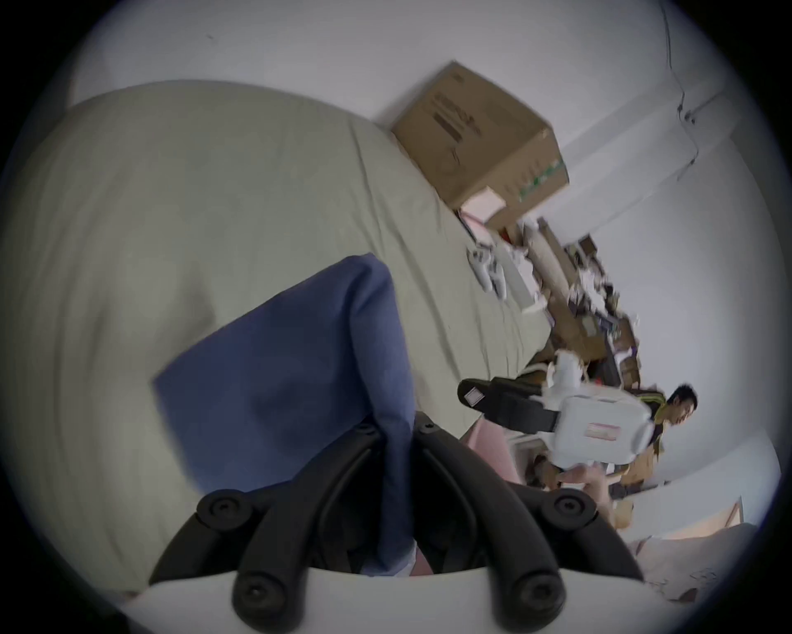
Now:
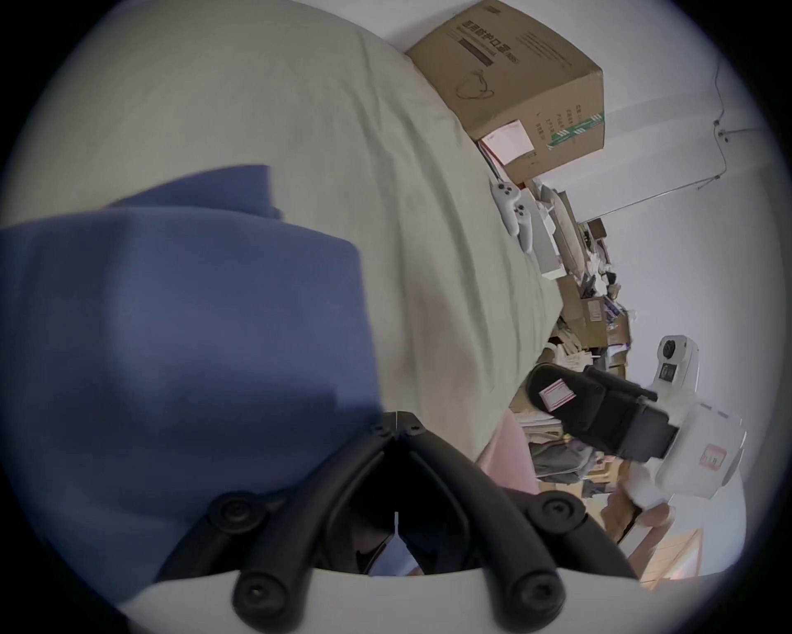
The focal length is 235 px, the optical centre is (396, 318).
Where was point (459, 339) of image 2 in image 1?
[438, 377]
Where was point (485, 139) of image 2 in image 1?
[464, 206]
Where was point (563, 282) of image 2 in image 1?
[554, 307]
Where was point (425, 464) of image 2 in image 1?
on the gripper
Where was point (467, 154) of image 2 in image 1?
[445, 236]
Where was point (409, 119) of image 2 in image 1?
[400, 231]
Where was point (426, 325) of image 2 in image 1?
[418, 372]
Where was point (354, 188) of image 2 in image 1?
hidden
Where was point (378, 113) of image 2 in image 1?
[380, 239]
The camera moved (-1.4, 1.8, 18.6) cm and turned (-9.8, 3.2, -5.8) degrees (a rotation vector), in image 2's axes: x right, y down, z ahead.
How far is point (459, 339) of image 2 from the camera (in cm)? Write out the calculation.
Same point in image 1: (438, 377)
Lens distortion: small
With the camera's turn undone = (438, 377) rotated by (9.8, -3.2, 5.8) degrees = (420, 339)
Disparity in x = 420 - 459 = -39 px
Pixels from centre = 420 - 396 = 24 px
Depth = (focal length * move right - pixels from centre * move ahead) / disparity = (235 * (-1.4) - 24 * 18.6) / (-39) = (-329 - 446.4) / (-39) = -775.4 / (-39) = 19.9 cm
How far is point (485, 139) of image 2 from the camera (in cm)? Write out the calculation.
Same point in image 1: (464, 206)
Lens distortion: too large to triangulate
Estimated depth: about 54.5 cm
